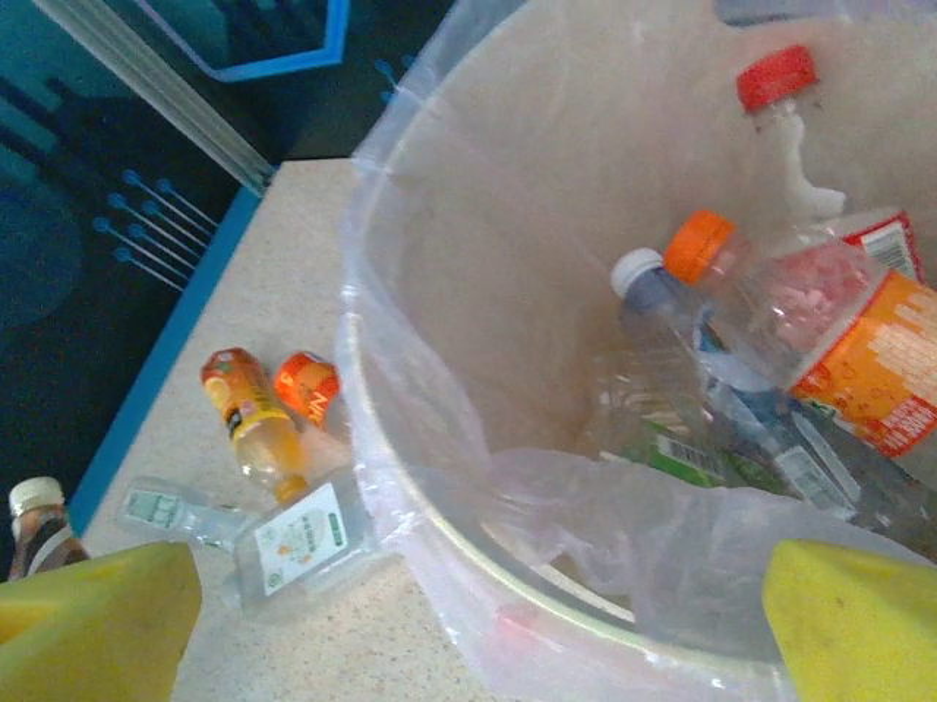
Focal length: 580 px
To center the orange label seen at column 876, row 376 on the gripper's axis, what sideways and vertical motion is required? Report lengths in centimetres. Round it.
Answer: The gripper should go 14 centimetres to the right and 2 centimetres down.
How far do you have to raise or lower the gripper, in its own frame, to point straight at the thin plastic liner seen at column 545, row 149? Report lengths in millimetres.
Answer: Move 40 millimetres up.
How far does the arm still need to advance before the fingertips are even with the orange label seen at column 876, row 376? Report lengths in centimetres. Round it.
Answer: 11 centimetres from the fingertips.
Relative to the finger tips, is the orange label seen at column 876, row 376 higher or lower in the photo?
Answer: The orange label seen at column 876, row 376 is higher in the photo.
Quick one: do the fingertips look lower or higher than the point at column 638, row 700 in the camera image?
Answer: The fingertips are higher in the camera image.
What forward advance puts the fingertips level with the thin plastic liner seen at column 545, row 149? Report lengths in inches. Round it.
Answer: About 9 inches.
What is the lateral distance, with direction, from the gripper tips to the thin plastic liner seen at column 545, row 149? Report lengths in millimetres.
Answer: From here, 33 millimetres to the right.
